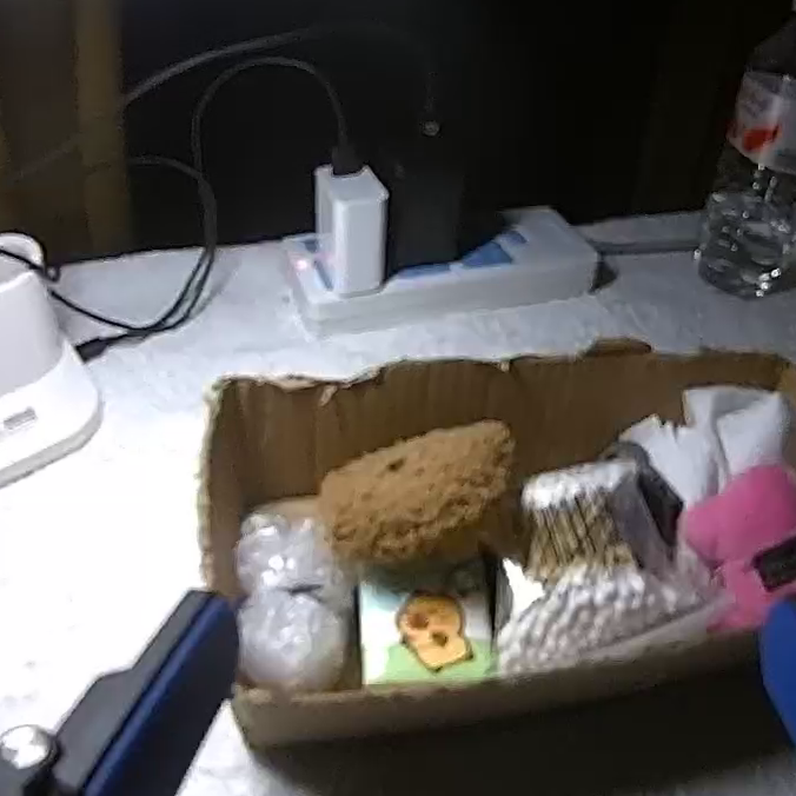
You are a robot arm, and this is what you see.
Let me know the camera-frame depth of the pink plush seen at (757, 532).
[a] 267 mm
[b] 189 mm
a

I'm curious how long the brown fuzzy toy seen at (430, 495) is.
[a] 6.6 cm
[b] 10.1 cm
a

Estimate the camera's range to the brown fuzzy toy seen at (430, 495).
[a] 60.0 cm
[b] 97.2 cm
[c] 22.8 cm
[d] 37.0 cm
c

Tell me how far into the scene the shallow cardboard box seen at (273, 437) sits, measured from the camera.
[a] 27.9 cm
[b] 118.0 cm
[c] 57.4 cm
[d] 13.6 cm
a

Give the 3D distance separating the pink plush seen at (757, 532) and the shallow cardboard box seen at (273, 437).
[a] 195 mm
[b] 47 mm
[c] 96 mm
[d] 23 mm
a

